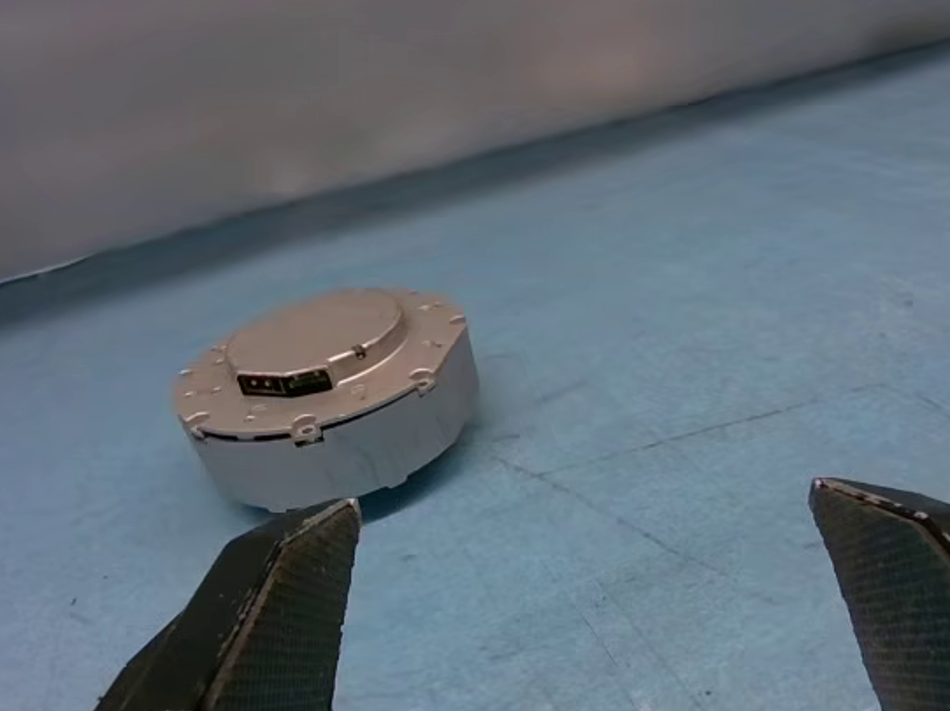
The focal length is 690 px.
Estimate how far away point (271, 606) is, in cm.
7.3
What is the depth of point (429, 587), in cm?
20.0
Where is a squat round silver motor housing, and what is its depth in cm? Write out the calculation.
Position in the image: (346, 388)
Opposite edges: (189, 437), (473, 358)
Size in the image = sqrt((473 - 189)^2 + (437 - 358)^2) = 295 px
Real size: about 9.7 cm
Distance from the camera = focal length * real size / size in the image = 690 * 9.7 / 295 = 22.7 cm
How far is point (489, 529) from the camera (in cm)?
21.5
